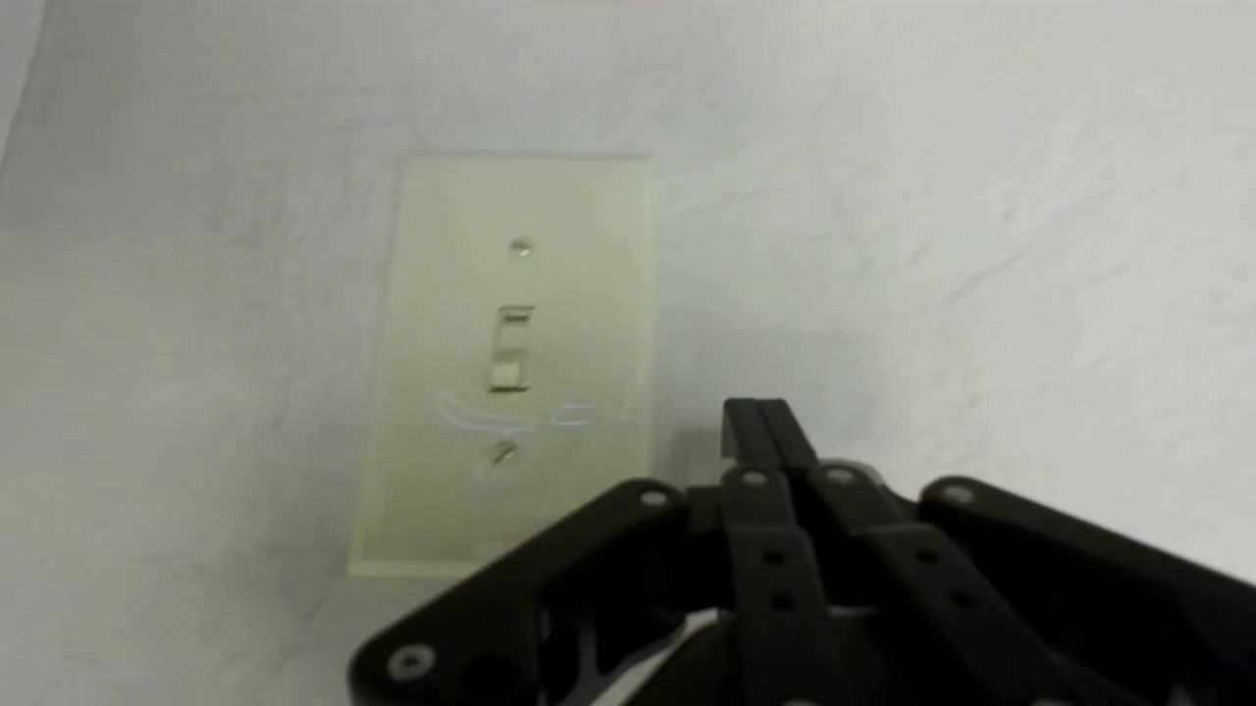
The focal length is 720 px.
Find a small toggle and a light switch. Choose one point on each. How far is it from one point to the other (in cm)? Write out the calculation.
Small toggle: pixel (507, 373), depth: about 20.7 cm
Light switch: pixel (579, 216), depth: about 21.7 cm
Gap across the image: about 5.1 cm
Depth gap = 21.7 - 20.7 = 1.0 cm
Distance = sqrt(gap across the image^2 + depth gap^2) = sqrt(5.1^2 + 1.0^2) = 5.2 cm
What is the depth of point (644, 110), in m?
0.225
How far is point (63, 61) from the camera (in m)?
0.233
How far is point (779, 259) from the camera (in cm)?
21.4
